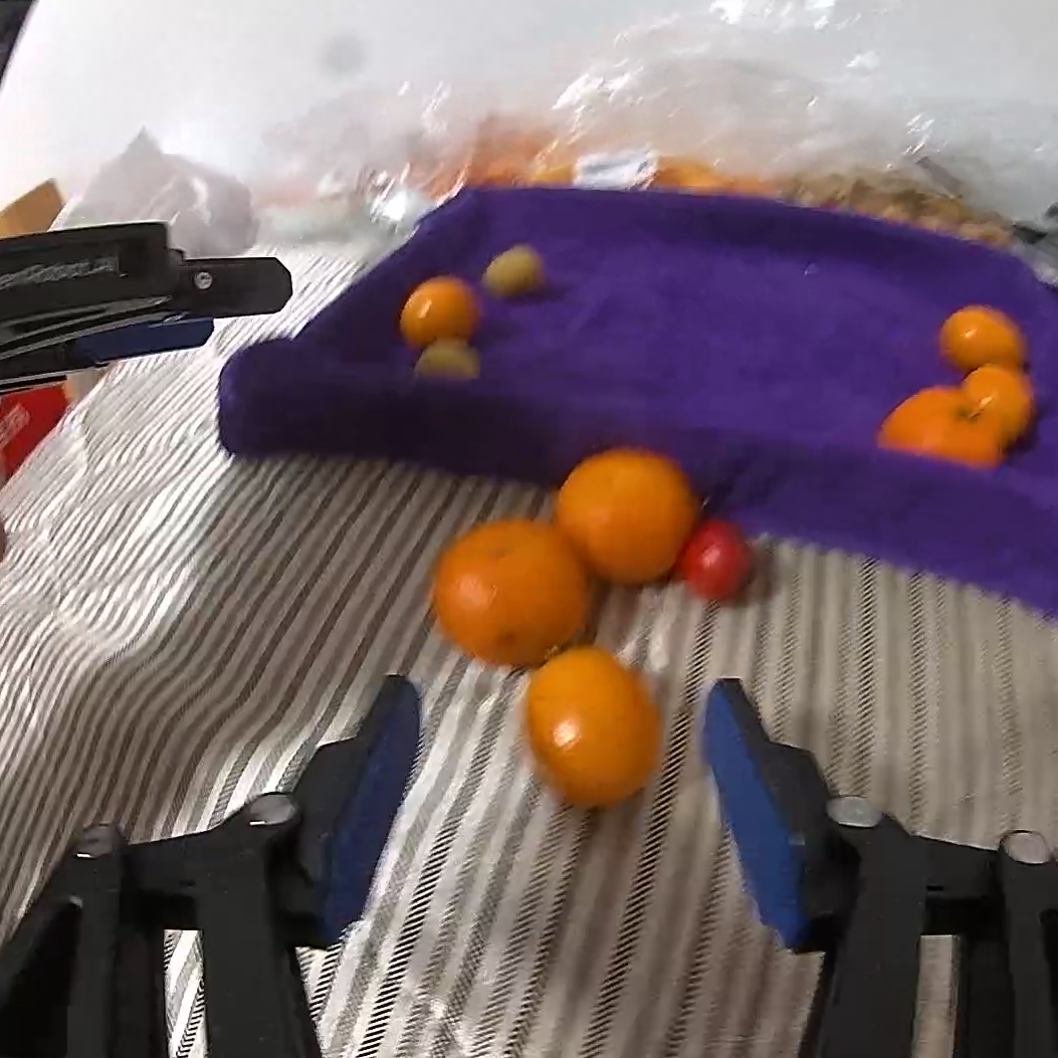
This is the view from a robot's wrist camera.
1. If pixels are streamed from the bottom row upward, does the striped bedcover at (547,975) arrive before the small orange at (591,716)?
yes
2. Printing this photo line by line beginning at the top, would the small orange at (591,716) start printing later than the large orange at (625,507)?
yes
3. Counting pixel rows from the top of the image, which of the striped bedcover at (547,975) or the large orange at (625,507) has the higher row index?
the striped bedcover
